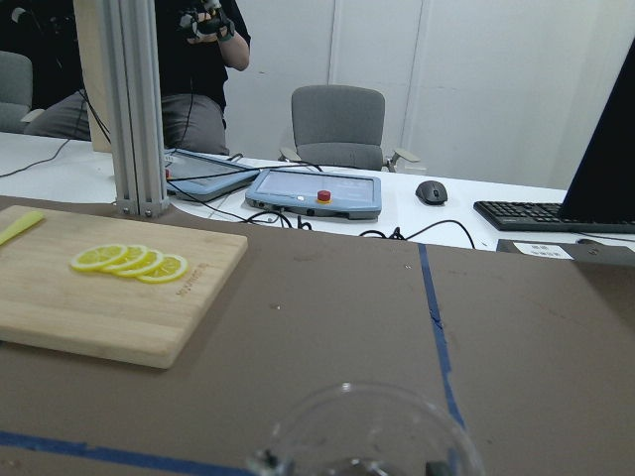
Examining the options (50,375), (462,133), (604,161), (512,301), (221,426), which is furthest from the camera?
(462,133)

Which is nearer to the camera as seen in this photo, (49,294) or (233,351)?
(233,351)

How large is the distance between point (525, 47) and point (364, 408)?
7.882 ft

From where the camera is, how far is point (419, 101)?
242.0cm

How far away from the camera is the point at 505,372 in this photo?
41.9cm

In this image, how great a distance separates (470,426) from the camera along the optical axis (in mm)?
358

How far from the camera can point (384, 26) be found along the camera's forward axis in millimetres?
2280

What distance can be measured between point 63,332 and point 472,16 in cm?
237.3

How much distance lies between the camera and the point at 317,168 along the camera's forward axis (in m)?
1.25

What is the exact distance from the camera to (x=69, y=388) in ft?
1.18

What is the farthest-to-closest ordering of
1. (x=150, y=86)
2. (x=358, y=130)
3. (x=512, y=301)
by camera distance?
(x=358, y=130)
(x=150, y=86)
(x=512, y=301)

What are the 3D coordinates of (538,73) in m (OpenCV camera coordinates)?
(1.109, -0.823, 2.315)

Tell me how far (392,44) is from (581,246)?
1820 mm

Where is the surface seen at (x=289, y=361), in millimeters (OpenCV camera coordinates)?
(-26, 112, 410)

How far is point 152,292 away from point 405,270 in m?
0.30

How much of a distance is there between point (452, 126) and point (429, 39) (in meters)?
0.46

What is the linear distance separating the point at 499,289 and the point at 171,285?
380 mm

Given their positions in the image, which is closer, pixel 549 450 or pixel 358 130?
pixel 549 450

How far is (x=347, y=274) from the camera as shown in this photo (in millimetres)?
559

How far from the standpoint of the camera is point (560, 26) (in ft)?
7.27

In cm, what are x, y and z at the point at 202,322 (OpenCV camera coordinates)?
(-11.4, 8.5, 45.1)

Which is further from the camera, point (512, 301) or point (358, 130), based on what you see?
point (358, 130)

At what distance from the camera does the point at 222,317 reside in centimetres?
46.1
